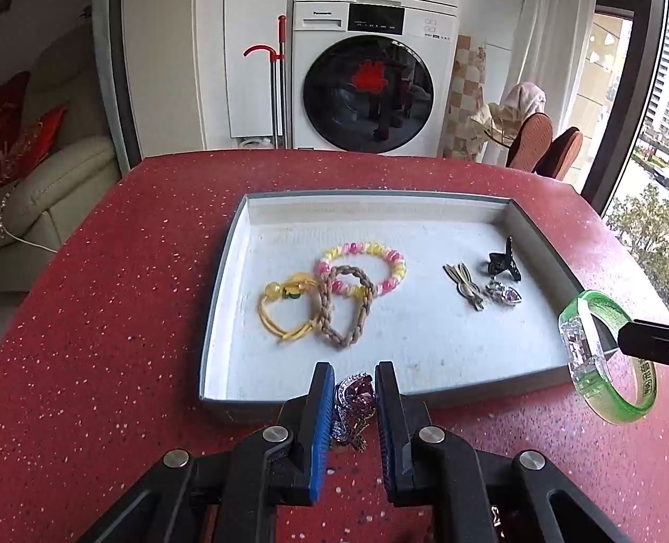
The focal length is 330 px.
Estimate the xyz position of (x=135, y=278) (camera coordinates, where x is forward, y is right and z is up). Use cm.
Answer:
(26.8, -18.8, -0.4)

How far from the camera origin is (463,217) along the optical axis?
334 millimetres

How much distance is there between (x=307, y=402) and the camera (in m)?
0.088

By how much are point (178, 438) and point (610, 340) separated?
12.33 inches

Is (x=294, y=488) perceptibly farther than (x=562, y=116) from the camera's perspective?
No

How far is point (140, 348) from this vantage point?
0.697 feet

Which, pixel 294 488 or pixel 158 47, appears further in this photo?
pixel 158 47

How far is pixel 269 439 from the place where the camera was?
0.071 m

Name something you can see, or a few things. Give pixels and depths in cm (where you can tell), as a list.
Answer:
- white washing machine [370,81]: 105.7 cm
- cream sofa [39,190]
- red-handled mop [275,81]: 90.0 cm
- grey tray [217,317]: 19.9 cm
- yellow cord bracelet [283,312]
- pink-and-yellow bead bracelet [364,265]

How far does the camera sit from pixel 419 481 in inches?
2.36

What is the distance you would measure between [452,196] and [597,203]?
37.60 inches

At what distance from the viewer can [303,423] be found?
0.078m

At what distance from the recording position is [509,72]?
966 mm

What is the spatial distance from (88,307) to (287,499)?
285 mm

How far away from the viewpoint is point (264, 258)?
0.284m

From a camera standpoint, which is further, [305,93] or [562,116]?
[305,93]

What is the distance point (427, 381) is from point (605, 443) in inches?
6.03

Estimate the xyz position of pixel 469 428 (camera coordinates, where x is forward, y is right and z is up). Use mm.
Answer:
(174, 84, -98)
